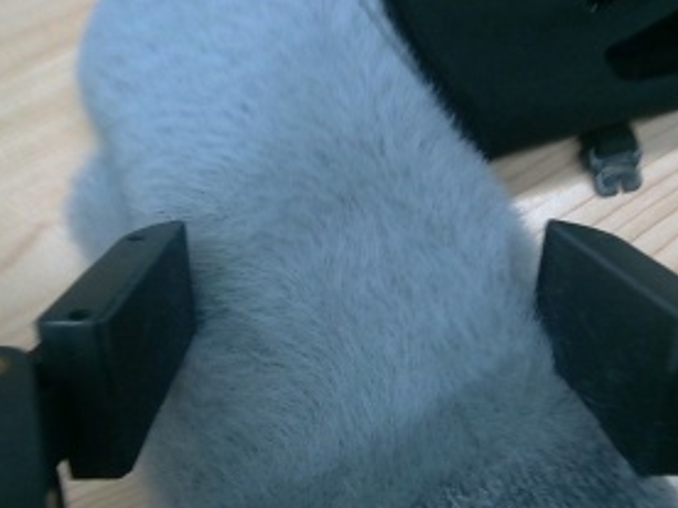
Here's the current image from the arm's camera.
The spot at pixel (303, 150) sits 124 mm from the camera.
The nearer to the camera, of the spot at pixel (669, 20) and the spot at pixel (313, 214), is the spot at pixel (313, 214).
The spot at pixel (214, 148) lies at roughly 127 mm from the camera.
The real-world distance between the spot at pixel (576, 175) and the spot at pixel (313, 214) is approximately 71 mm.
